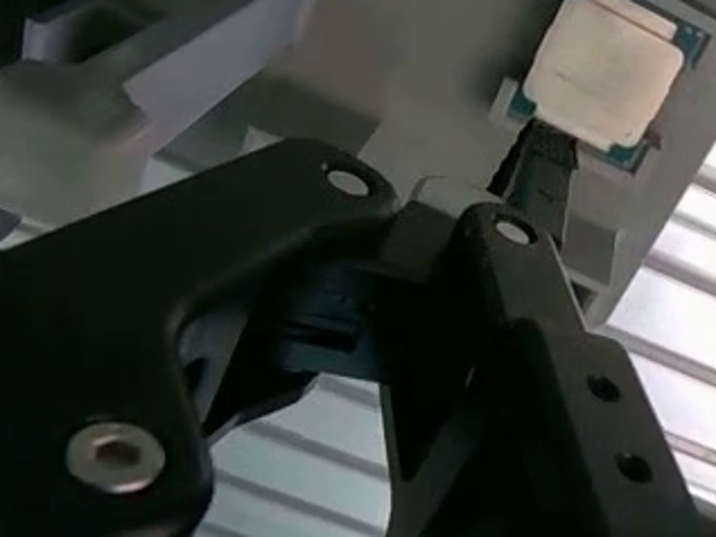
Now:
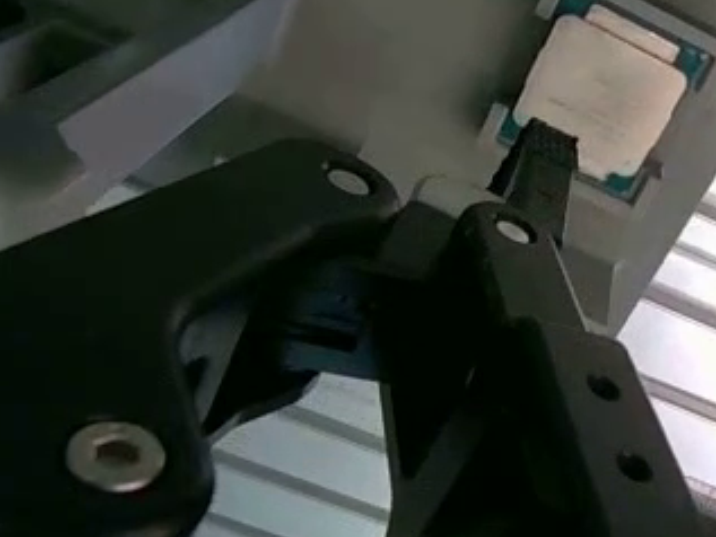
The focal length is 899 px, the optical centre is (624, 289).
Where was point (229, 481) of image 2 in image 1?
[249, 445]
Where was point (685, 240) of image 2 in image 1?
[682, 209]
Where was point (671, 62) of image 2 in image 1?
[670, 39]
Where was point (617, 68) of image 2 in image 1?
[619, 45]
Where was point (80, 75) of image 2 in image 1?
[136, 42]
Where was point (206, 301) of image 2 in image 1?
on the gripper
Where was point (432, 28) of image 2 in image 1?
[447, 8]
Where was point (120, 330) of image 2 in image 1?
on the gripper
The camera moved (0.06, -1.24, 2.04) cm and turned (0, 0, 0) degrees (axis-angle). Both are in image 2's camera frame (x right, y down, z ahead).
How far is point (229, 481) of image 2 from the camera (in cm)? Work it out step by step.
Match in image 1: (249, 445)
Lens distortion: small
With the camera's turn undone = (249, 445) rotated by (0, 0, 0) degrees = (249, 445)
Parallax in y = 445 - 481 = -36 px
Pixels from centre = 445 - 289 = 156 px
Depth = (focal length * move down - pixels from centre * move ahead) / parallax = (899 * (-1.24) - 156 * 2.04) / (-36) = (-1114.76 - 318.24) / (-36) = -1433 / (-36) = 39.8 cm
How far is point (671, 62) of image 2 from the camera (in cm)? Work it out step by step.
Match in image 1: (670, 39)
Lens distortion: small
With the camera's turn undone = (670, 39) rotated by (0, 0, 0) degrees = (670, 39)
Parallax in y = 39 - 62 = -23 px
Pixels from centre = 39 - 289 = -250 px
Depth = (focal length * move down - pixels from centre * move ahead) / parallax = (899 * (-1.24) - (-250) * 2.04) / (-23) = (-1114.76 - (-510)) / (-23) = -604.76 / (-23) = 26.3 cm
